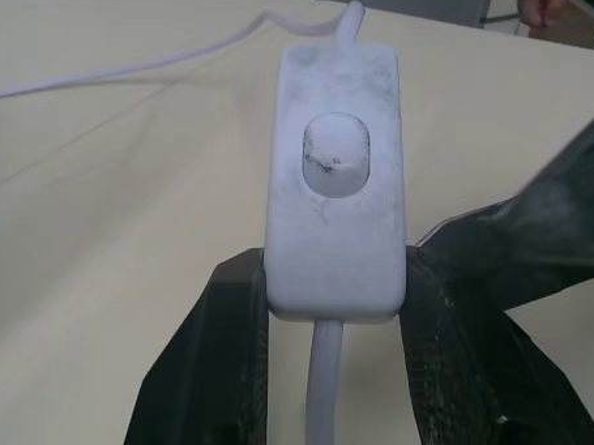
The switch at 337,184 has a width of 1.1 cm.
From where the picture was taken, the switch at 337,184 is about 8.7 cm away.
